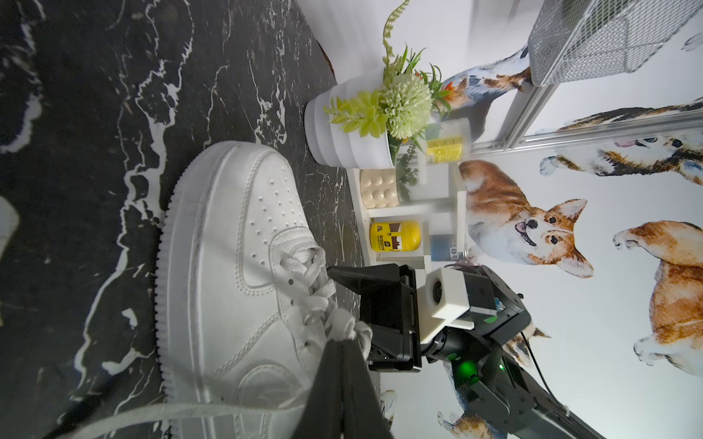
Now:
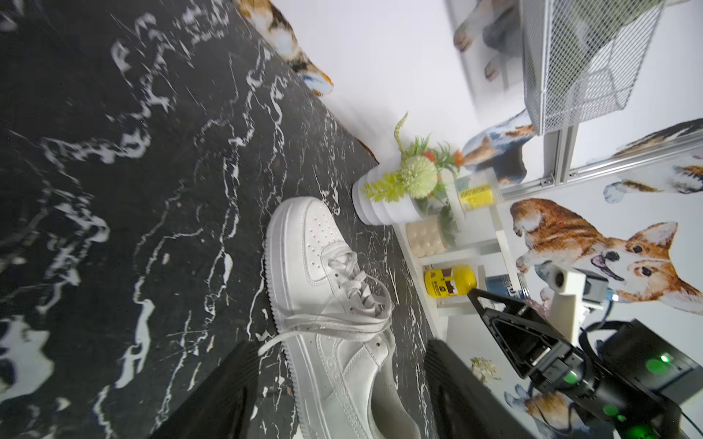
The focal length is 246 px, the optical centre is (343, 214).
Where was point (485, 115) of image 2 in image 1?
[477, 46]
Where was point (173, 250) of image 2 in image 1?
out of view
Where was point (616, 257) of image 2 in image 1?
[535, 225]
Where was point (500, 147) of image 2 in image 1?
[472, 97]
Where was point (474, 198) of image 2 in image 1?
[441, 151]
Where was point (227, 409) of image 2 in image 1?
on the gripper
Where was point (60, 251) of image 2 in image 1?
out of view
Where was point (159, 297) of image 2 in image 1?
out of view
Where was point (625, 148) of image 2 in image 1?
[570, 124]
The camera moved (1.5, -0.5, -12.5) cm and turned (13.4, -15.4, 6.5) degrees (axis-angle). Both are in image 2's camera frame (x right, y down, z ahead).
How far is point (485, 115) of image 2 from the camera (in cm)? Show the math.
In image 1: (477, 46)
Lens distortion: small, but non-square pixels can throw off triangulation
Estimated depth ≈ 57.0 cm
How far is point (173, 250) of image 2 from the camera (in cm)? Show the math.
In image 1: out of view, so can't triangulate
Estimated depth ≈ 20.7 cm
